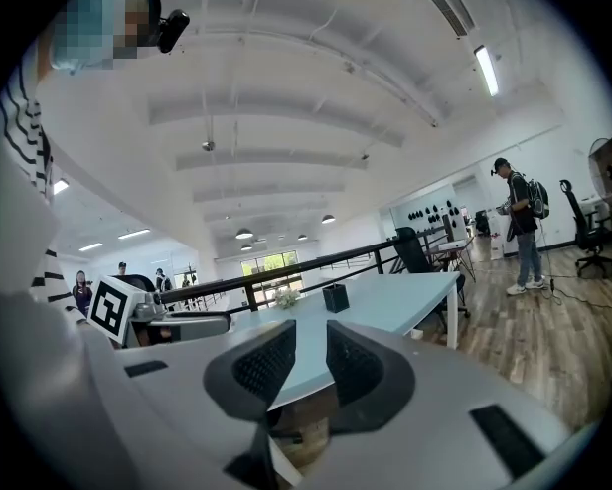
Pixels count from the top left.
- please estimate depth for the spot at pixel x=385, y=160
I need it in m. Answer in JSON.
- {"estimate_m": 4.37}
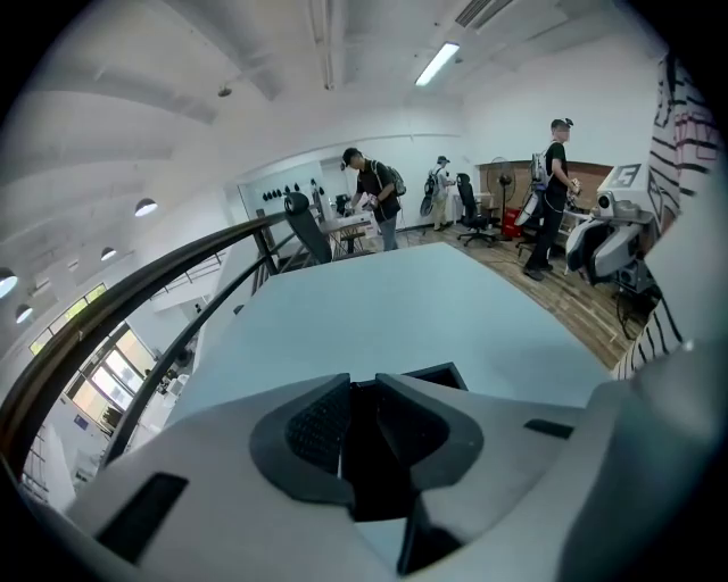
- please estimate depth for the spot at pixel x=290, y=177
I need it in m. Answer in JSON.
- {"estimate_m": 4.68}
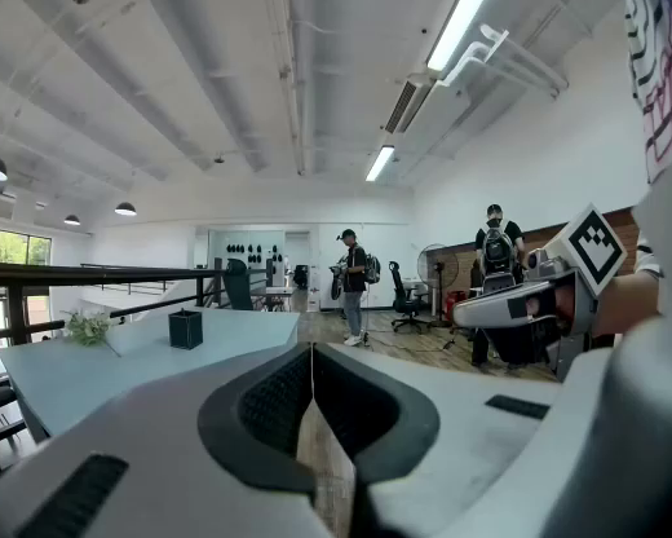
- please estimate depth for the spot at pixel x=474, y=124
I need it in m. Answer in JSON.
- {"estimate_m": 2.52}
